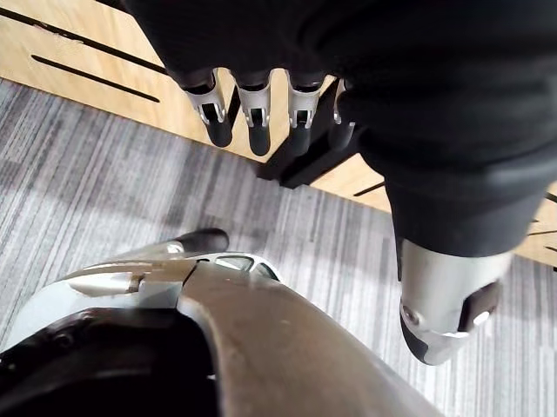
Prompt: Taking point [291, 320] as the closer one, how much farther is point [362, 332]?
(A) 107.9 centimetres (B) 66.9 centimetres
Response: (B) 66.9 centimetres

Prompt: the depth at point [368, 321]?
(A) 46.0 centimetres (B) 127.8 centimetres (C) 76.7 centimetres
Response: (C) 76.7 centimetres

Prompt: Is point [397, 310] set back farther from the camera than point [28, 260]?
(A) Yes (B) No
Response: (A) Yes

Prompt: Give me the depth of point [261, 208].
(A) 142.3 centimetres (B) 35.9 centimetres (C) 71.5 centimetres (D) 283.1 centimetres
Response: (C) 71.5 centimetres

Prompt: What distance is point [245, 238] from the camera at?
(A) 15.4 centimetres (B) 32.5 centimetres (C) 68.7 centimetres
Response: (C) 68.7 centimetres

